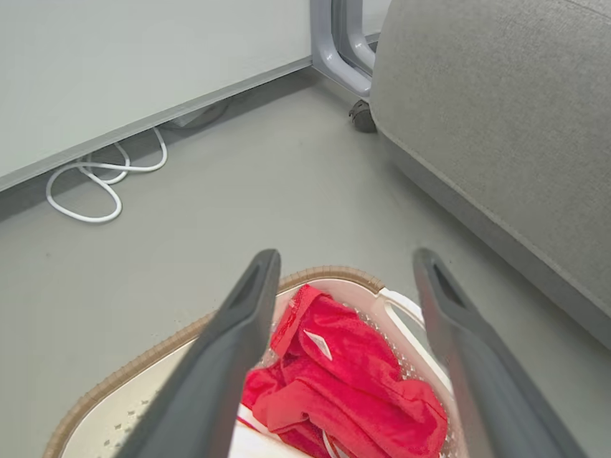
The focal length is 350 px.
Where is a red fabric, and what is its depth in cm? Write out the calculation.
Position in the image: (346, 397)
Opposite edges: (297, 448), (394, 356)
Span in pixels = sqrt((394 - 297)^2 + (448 - 356)^2) = 134 px
True span: about 13.1 cm
Distance from the camera = focal length * true span / span in pixels = 350 * 13.1 / 134 = 34.2 cm
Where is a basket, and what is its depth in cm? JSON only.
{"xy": [95, 426], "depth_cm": 26.0}
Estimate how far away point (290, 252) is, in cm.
51.3
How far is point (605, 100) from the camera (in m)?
0.271
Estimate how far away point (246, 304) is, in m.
0.085
